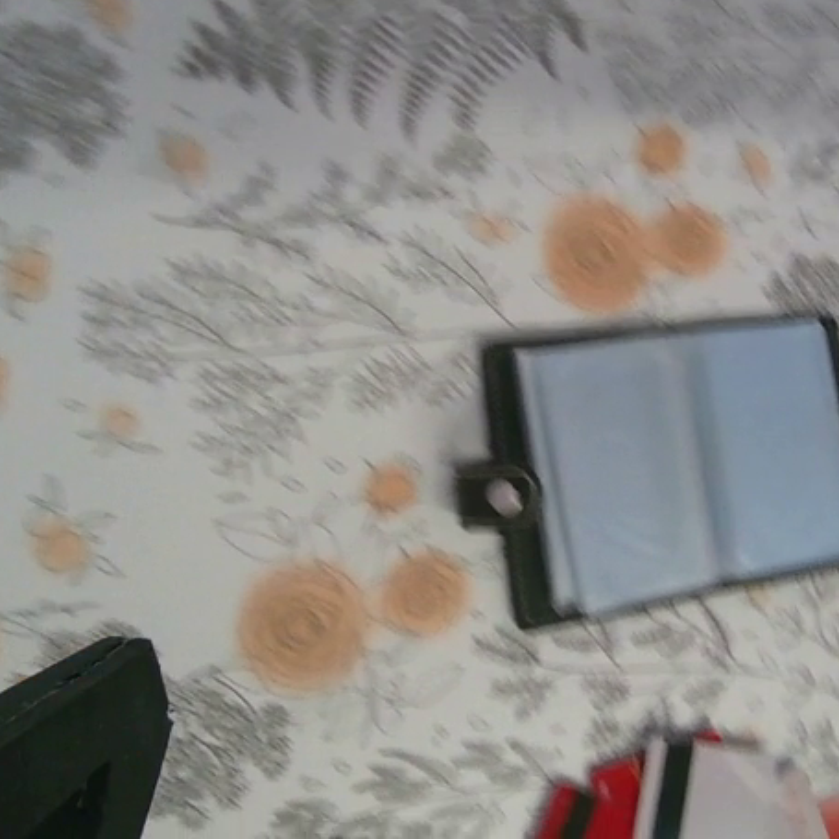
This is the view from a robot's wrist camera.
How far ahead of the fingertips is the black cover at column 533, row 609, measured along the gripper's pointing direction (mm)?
152 millimeters
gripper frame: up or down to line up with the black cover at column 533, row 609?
down
